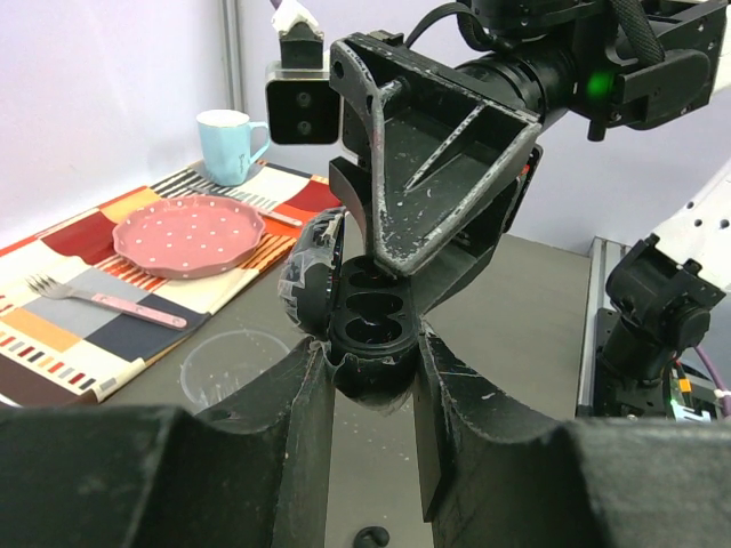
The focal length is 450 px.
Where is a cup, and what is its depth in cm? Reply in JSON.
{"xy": [224, 130], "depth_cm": 70.5}
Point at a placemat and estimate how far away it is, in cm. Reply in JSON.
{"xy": [70, 351], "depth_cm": 44.7}
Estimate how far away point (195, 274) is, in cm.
55.3
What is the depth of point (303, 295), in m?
0.111
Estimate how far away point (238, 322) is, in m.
0.507
